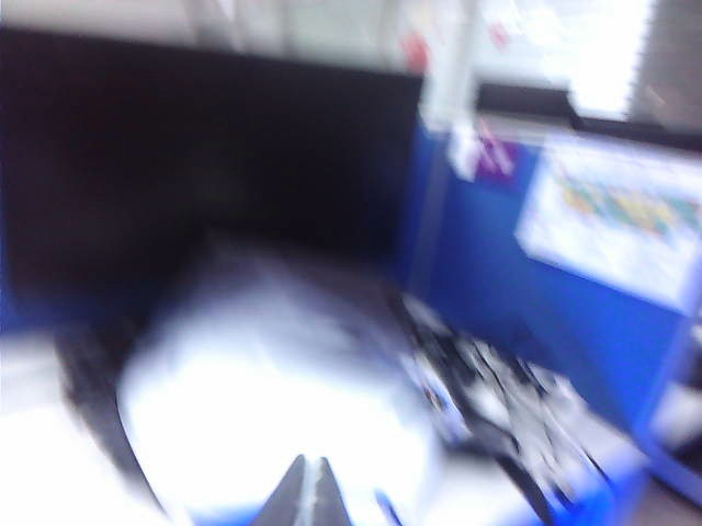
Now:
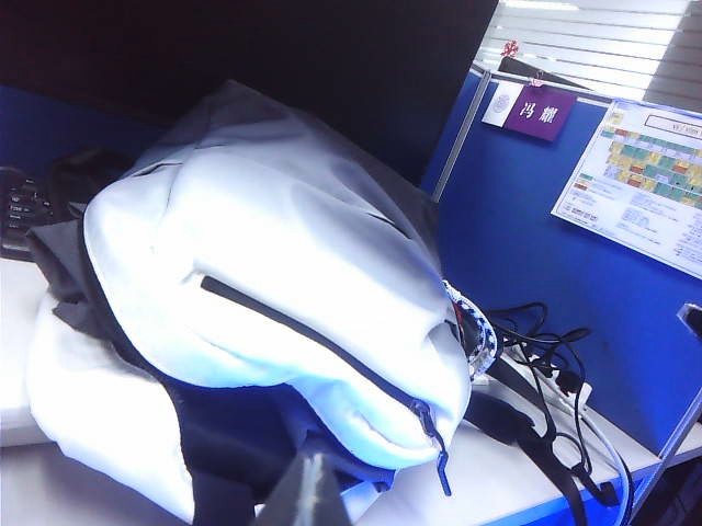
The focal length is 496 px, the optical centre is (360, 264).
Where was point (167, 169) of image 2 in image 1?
[168, 343]
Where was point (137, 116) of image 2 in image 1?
[146, 272]
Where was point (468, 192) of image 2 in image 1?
[447, 219]
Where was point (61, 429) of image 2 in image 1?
out of view
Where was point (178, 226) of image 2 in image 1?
[179, 399]
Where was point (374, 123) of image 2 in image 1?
[336, 211]
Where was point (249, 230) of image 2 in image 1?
[229, 385]
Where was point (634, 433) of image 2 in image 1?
[614, 423]
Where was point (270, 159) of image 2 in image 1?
[239, 312]
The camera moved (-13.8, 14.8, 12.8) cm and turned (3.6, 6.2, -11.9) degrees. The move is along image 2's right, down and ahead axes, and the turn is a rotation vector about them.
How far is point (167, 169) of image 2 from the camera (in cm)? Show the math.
Same point in image 1: (168, 343)
Lens distortion: small
With the camera's turn undone = (168, 343) rotated by (-3.6, -6.2, 11.9) degrees = (85, 330)
Shift in y = 330 - 169 = 161 px
Pixels from centre = 330 - 264 = 66 px
Depth = (focal length * move down - pixels from centre * move ahead) / shift = (496 * 14.8 - 66 * 12.8) / 161 = (7340.8 - 844.8) / 161 = 6496 / 161 = 40.3 cm
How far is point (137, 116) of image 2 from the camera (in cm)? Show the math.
Same point in image 1: (146, 272)
Lens distortion: small
With the camera's turn undone = (146, 272) rotated by (-3.6, -6.2, 11.9) degrees = (79, 252)
Shift in y = 252 - 116 = 136 px
Pixels from centre = 252 - 264 = -12 px
Depth = (focal length * move down - pixels from centre * move ahead) / shift = (496 * 14.8 - (-12) * 12.8) / 136 = (7340.8 - (-153.6)) / 136 = 7494.4 / 136 = 55.1 cm
